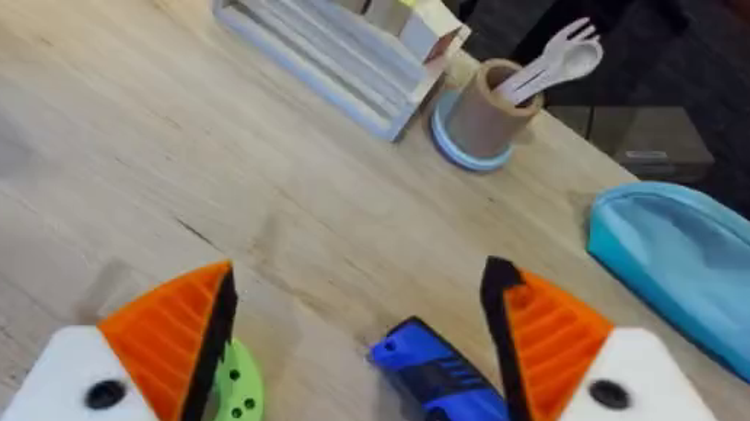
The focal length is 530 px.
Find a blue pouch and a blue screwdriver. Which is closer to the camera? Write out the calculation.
Blue pouch: at (704, 276), depth ≈ 43.2 cm
Blue screwdriver: at (448, 399), depth ≈ 31.7 cm
Depths: 31.7 < 43.2
Closer: blue screwdriver
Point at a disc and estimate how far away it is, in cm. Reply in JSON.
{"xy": [228, 399], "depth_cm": 30.4}
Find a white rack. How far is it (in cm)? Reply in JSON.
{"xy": [327, 58], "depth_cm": 43.1}
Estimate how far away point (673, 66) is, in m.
2.158
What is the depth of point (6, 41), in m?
0.364
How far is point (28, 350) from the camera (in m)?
0.299
